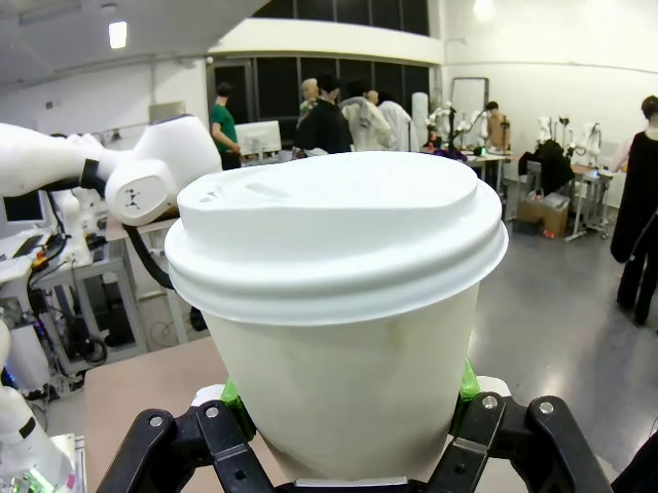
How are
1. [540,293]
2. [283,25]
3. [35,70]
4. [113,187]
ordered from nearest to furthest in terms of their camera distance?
[113,187] < [540,293] < [35,70] < [283,25]

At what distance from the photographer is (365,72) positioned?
7.278 meters

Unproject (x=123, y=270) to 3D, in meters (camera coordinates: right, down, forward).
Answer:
(-1.153, 0.089, 1.888)

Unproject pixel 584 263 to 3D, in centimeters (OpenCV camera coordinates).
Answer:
(260.5, 8.9, 321.0)

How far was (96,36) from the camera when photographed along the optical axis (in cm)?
306.4

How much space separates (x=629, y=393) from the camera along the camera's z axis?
1.541m

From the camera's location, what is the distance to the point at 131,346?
6.626 ft

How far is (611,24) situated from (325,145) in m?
4.842

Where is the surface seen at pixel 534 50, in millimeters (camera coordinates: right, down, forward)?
(3514, -3502, 5074)

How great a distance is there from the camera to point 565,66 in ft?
15.033

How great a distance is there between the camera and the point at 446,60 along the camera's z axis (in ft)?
23.905

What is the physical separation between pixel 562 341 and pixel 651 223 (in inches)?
45.11

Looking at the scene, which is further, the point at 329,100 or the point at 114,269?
the point at 329,100

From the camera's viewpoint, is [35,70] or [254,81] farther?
[254,81]

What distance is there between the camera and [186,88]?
18.463 ft

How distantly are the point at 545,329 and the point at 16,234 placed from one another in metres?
4.060

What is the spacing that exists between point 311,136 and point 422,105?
5.478 meters

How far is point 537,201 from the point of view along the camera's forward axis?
13.743ft

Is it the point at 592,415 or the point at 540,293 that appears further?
the point at 540,293

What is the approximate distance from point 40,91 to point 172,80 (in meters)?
2.314

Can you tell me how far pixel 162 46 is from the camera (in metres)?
4.535

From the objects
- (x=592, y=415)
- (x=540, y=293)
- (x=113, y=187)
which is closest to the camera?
(x=113, y=187)

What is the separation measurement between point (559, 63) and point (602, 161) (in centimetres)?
184.5
